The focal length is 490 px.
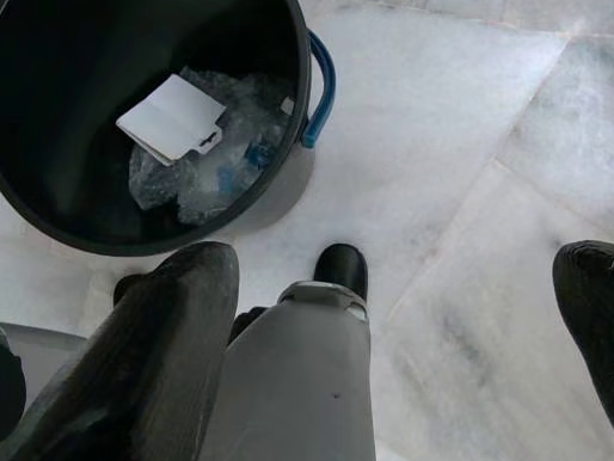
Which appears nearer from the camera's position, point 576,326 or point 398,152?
point 576,326

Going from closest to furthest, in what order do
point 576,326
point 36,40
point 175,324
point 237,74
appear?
1. point 175,324
2. point 576,326
3. point 36,40
4. point 237,74

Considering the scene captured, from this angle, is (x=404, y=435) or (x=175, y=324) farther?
(x=404, y=435)

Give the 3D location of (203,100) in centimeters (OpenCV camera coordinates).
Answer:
(-12.3, -15.5, 57.7)

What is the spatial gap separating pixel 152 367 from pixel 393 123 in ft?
1.97

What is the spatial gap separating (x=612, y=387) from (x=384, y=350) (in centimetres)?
56.5

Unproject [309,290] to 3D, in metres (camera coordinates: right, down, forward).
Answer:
(0.002, 0.037, 0.304)

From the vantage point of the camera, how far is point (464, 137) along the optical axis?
615mm

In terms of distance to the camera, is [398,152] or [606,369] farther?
[398,152]

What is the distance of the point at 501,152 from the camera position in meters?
0.61

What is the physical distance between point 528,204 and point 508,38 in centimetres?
21.5

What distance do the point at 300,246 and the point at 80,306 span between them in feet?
1.06

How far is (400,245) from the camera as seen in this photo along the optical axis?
625 millimetres

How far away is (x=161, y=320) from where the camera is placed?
0.221ft

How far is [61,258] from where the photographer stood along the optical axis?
694mm

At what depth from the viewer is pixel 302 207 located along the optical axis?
2.105 ft

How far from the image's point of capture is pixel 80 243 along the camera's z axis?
0.39 metres

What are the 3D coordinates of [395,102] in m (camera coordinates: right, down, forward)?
(0.116, -0.168, 0.625)

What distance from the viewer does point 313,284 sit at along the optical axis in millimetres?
321

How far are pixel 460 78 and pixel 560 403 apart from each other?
432 millimetres

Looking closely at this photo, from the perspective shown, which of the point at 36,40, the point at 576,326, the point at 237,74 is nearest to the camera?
the point at 576,326

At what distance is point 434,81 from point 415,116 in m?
0.05

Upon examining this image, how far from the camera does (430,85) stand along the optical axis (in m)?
0.62
